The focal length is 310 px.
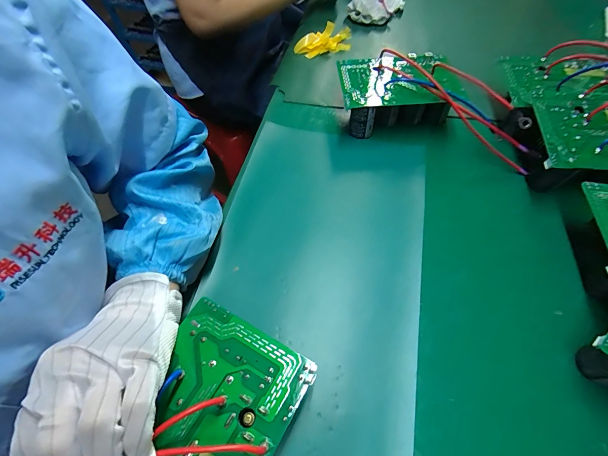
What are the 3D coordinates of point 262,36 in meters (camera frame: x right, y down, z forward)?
(-0.091, -0.418, 0.687)

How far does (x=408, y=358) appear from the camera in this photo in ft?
0.920

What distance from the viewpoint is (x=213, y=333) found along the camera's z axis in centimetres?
24.6

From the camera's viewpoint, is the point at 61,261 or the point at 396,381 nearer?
the point at 61,261

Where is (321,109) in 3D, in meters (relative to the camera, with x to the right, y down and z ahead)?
(0.027, -0.181, 0.481)

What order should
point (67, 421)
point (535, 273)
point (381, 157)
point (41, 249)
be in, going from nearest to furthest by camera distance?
point (67, 421), point (41, 249), point (535, 273), point (381, 157)

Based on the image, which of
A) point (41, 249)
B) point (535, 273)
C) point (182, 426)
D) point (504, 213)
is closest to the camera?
point (41, 249)

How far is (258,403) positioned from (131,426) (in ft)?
0.264

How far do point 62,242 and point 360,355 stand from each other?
9.73 inches

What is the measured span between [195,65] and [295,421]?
0.707 meters

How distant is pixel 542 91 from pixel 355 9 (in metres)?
0.382

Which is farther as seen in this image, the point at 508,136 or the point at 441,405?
the point at 508,136

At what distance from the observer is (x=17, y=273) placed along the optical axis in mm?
186

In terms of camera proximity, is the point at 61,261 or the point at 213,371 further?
the point at 213,371

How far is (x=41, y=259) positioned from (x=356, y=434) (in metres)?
0.259

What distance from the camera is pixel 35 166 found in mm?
178

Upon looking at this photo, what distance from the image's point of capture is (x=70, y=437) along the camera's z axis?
0.527ft

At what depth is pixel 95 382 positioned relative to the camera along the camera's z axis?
17.5 cm

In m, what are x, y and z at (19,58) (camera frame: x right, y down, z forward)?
(-0.145, -0.086, 0.160)

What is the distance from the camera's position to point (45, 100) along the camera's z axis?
0.568ft

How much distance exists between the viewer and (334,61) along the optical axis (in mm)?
551

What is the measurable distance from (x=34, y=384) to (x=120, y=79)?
216mm

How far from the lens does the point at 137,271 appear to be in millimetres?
263
